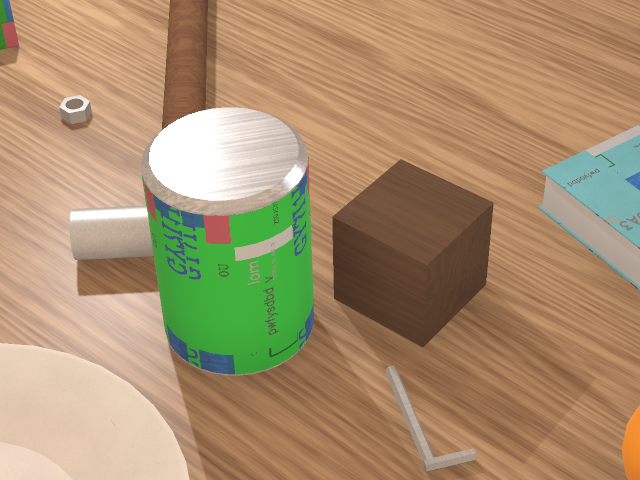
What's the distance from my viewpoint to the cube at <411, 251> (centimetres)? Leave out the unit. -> 59.3
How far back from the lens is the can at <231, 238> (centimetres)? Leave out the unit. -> 54.8
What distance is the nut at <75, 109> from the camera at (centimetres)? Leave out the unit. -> 76.0
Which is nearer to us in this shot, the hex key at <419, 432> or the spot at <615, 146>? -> hex key at <419, 432>
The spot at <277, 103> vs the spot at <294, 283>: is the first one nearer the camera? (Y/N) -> N
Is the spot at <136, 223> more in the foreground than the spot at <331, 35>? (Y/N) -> Y
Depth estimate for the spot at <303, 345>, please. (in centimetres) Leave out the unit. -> 62.0
